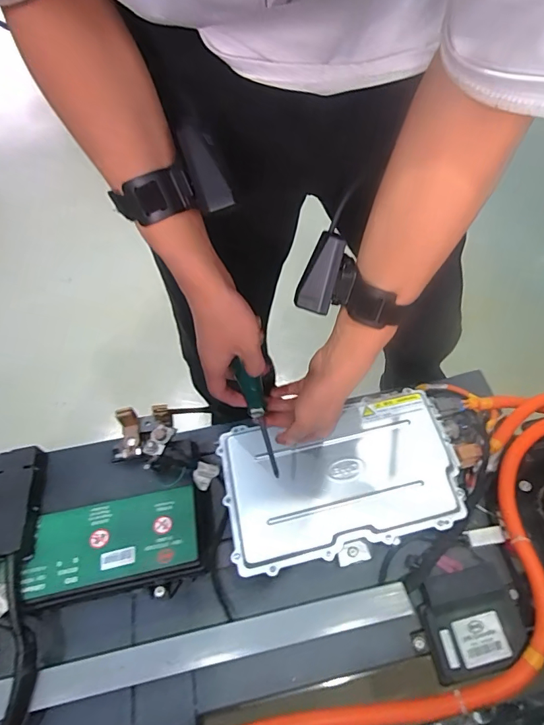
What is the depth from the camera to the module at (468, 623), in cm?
56.5
